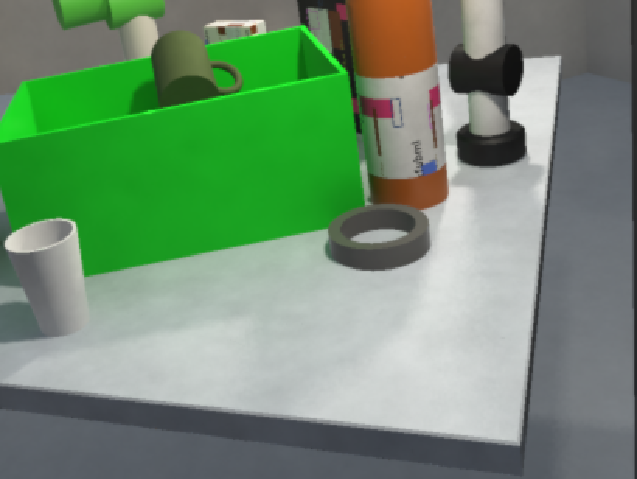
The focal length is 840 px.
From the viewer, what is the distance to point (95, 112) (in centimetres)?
108.5

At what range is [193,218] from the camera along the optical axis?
0.903 metres

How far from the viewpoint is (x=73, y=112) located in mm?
1079

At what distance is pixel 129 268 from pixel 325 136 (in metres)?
0.258

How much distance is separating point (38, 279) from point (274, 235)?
27.2 cm

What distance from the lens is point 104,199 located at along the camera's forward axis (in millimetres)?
874

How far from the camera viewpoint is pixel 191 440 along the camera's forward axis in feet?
6.932

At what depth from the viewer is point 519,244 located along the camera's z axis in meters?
0.854

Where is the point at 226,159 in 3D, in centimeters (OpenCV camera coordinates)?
(-9.7, -8.4, 88.1)

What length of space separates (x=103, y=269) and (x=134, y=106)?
280mm

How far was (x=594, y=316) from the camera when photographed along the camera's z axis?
2394 mm

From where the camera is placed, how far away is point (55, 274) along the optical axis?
2.517 ft

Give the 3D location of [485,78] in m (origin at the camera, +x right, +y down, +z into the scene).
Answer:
(0.189, -0.184, 0.981)

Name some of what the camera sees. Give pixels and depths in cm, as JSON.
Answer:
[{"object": "cup", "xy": [52, 274], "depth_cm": 76.6}, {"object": "bottle", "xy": [396, 73], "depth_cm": 87.8}]

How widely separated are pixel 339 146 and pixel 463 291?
0.689ft
